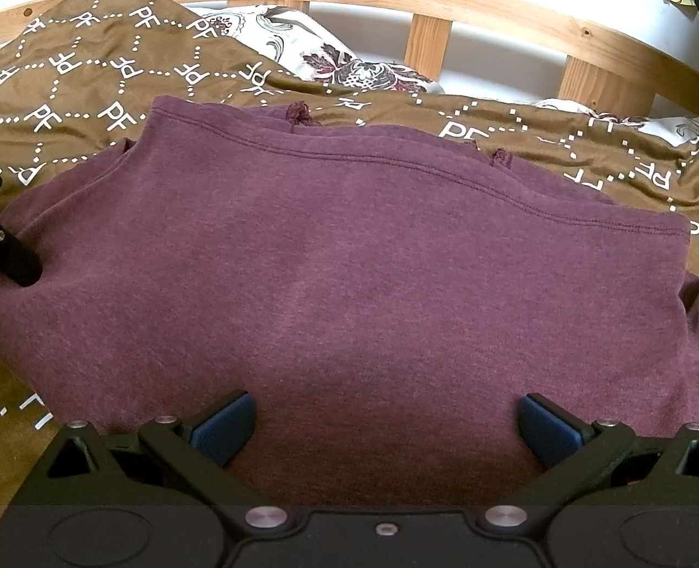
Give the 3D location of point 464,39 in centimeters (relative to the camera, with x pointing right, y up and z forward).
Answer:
(12.9, 29.3, 41.2)

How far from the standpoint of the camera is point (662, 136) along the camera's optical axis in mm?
287

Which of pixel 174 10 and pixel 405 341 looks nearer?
pixel 405 341

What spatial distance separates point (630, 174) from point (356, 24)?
14.68 inches

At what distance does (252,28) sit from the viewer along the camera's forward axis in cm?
40.7

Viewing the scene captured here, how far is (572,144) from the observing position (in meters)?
0.279

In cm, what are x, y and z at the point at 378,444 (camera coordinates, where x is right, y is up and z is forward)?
(0.9, -5.0, 12.1)

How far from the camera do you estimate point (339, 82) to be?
413mm

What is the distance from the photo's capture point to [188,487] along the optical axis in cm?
6.5

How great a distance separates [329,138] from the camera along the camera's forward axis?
0.258m

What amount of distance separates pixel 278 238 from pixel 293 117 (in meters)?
0.137

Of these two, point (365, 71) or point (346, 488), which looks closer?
point (346, 488)

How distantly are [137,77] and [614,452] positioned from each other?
0.446 meters

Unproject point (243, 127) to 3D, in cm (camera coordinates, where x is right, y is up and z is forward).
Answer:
(-7.6, 11.0, 26.8)

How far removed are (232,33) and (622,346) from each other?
482 mm

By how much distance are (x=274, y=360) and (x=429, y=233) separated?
100mm

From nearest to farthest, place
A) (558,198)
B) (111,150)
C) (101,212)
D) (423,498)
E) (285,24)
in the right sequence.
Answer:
(423,498) < (101,212) < (558,198) < (111,150) < (285,24)

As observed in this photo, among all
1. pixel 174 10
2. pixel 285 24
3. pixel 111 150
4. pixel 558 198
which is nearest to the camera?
pixel 558 198

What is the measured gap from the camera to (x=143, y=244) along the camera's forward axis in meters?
0.182

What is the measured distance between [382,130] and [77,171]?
0.202 meters

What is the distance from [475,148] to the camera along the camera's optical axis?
252mm

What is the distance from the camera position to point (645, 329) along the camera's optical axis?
0.524 ft

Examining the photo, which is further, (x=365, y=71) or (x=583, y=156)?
(x=365, y=71)
